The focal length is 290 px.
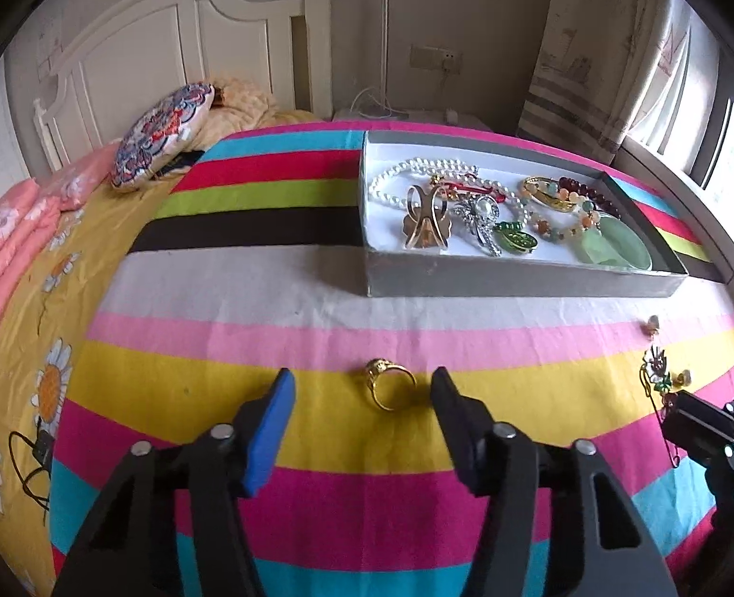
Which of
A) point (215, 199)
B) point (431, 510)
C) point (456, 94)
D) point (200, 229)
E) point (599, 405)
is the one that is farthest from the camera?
point (456, 94)

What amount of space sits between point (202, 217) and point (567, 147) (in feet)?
2.861

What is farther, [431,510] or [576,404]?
[576,404]

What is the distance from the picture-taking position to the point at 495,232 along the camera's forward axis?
0.633ft

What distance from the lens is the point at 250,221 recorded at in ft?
0.666

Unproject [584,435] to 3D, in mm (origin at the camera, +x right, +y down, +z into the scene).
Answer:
(111, 69, 106)

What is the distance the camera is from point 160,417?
0.363 ft

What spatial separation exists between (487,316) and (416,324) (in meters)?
0.041

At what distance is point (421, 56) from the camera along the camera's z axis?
716 millimetres

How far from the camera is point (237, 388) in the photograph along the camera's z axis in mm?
124

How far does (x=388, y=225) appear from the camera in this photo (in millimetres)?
194

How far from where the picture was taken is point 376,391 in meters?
0.126

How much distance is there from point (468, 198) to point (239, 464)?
0.226 meters

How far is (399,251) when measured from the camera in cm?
13.3

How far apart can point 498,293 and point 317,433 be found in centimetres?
12.1

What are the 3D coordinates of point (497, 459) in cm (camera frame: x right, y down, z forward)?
(3.6, 4.4, 6.6)

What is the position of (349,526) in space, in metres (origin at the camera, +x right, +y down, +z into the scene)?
(-0.007, 0.089, 0.089)

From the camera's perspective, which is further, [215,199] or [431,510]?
[215,199]

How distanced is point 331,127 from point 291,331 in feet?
0.986

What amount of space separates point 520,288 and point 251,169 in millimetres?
261

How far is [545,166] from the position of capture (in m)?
0.250

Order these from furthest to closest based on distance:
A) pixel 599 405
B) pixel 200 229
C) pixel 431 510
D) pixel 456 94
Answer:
pixel 456 94 → pixel 200 229 → pixel 599 405 → pixel 431 510

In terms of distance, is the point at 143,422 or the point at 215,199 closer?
the point at 143,422
